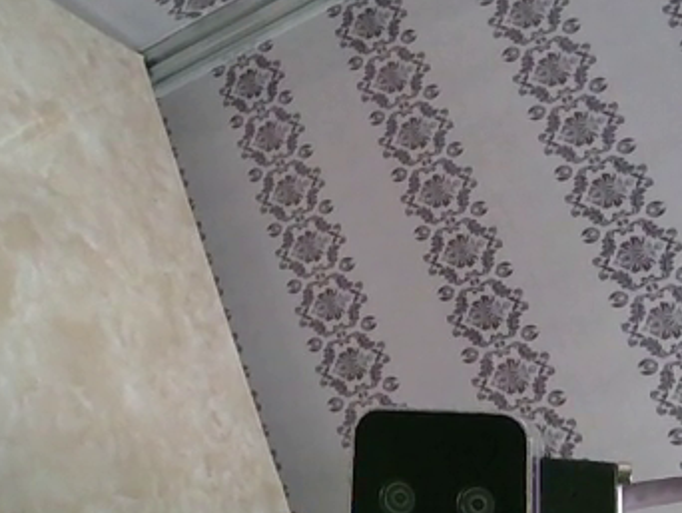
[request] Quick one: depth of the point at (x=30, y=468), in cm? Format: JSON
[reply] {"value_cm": 38.2}
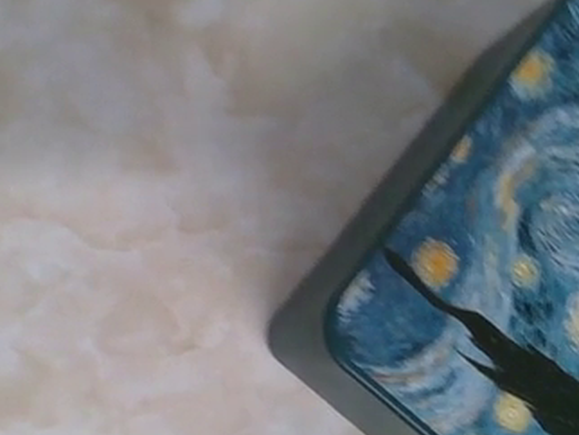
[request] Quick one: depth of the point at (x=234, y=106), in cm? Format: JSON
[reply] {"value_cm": 28.1}
